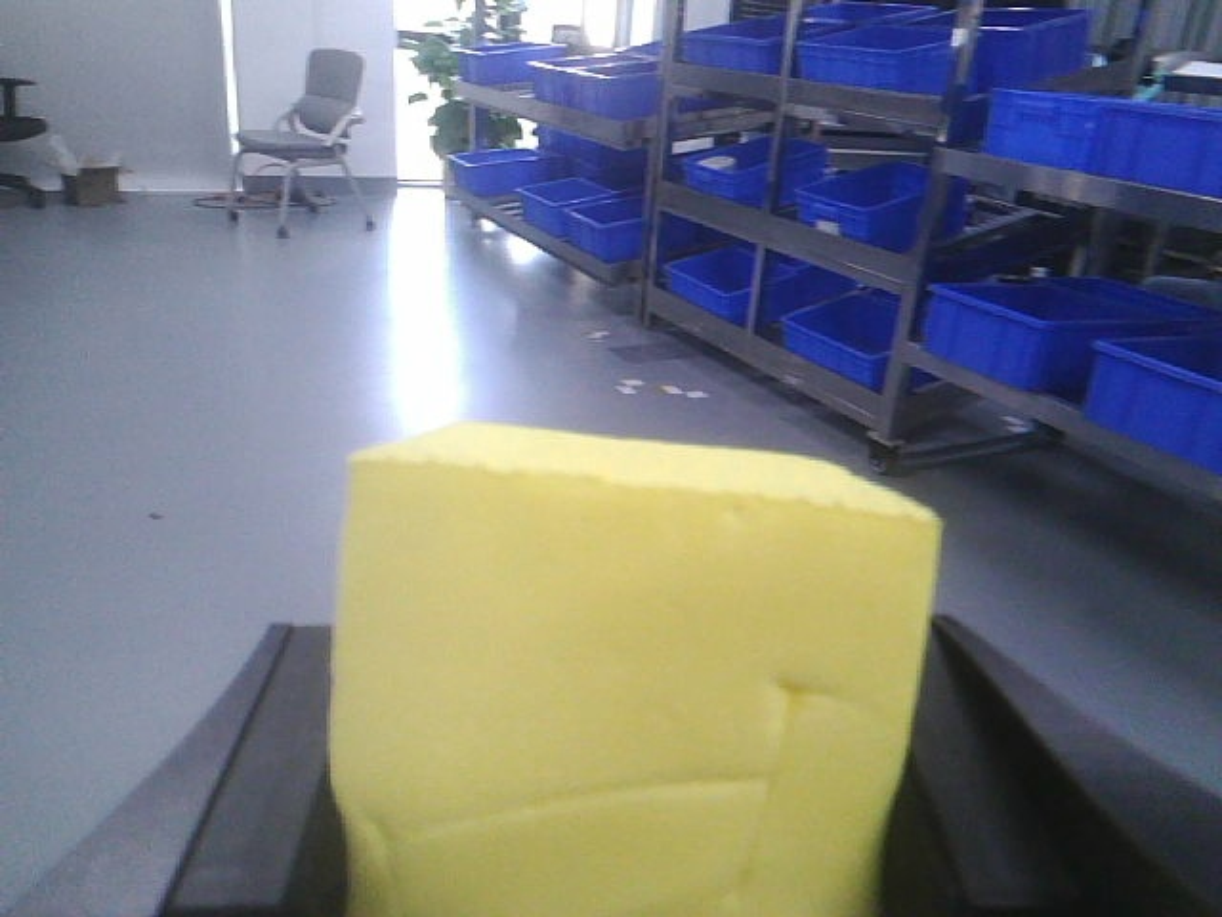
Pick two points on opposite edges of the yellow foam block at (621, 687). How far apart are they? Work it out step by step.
Physical size ≈ 5.2 cm
Edges: (335, 663), (910, 713)
Size in the image = √((910 - 335)² + (713 - 663)²) = 577 px
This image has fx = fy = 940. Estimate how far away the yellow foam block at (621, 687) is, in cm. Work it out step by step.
Depth = focal length · physical size / size in the image = 940 · 5.2 / 577 = 8.5 cm
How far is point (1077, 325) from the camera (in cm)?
215.2
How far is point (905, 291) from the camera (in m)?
2.523
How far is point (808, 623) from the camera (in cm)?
8.2
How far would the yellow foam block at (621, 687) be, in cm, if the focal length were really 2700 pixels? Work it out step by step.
Depth = focal length · physical size / size in the image = 2700 · 5.2 / 577 = 24.3 cm
